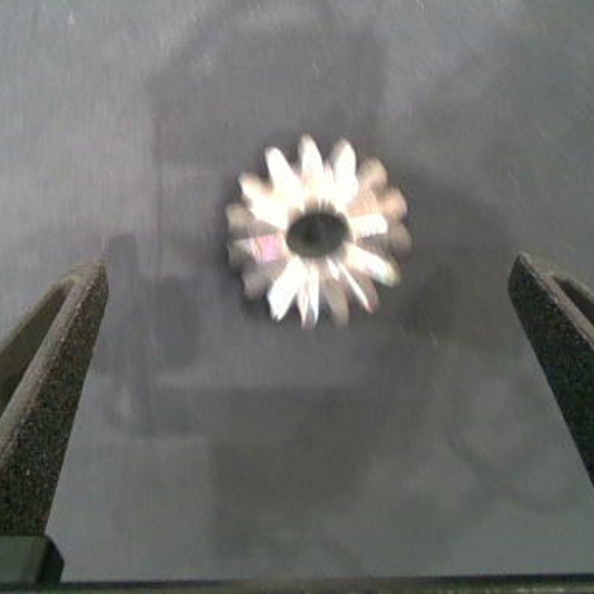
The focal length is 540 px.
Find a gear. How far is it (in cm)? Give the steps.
Pixel: (317, 233)
Endpoints: (230, 239), (401, 222)
Apparent size = sqrt((401 - 230)^2 + (239 - 222)^2) = 172 px
Real size: about 4.0 cm
Distance = focal length * real size / apparent size = 540 * 4.0 / 172 = 12.6 cm
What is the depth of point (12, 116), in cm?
14.0
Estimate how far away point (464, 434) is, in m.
0.172
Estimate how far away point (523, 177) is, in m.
0.139
